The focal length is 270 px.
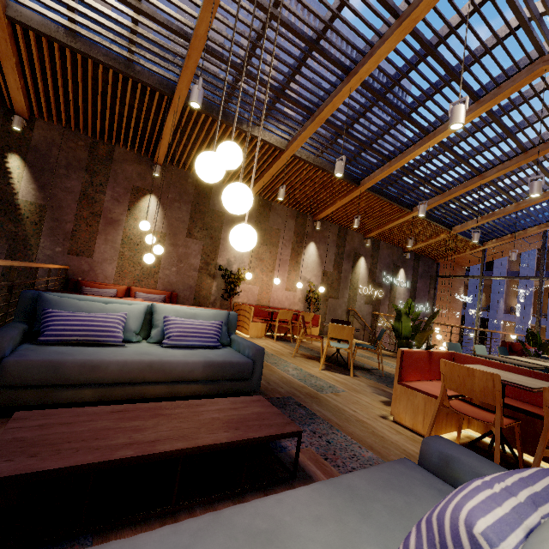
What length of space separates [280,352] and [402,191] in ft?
21.2

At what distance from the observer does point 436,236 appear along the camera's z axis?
1144cm

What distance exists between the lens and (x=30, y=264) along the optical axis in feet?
10.3

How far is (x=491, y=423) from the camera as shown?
220cm

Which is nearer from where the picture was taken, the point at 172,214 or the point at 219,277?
the point at 172,214

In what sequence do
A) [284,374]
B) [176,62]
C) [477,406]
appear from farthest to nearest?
[176,62] > [284,374] > [477,406]

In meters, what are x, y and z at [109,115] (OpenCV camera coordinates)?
(-3.67, -3.54, 6.11)

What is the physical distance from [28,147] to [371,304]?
11.7 m

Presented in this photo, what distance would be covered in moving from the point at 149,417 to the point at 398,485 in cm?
142

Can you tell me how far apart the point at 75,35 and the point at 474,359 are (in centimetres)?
788

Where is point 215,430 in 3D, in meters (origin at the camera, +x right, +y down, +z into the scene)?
(-0.36, 0.96, 1.69)

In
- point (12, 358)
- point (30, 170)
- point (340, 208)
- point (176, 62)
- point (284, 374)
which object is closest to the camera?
point (12, 358)

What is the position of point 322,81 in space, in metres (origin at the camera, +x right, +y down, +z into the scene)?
(3.87, -15.37, 21.91)

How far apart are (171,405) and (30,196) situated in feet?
21.5

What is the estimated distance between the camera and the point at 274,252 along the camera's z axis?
9.05 meters

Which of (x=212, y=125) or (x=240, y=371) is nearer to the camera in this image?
(x=240, y=371)

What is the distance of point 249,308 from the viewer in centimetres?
746

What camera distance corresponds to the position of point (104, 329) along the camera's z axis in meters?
2.63

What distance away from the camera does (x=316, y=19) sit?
858 inches

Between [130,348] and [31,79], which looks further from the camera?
[31,79]

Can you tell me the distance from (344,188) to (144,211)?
569cm

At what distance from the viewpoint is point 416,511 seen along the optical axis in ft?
3.41

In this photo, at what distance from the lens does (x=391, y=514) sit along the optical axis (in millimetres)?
1009
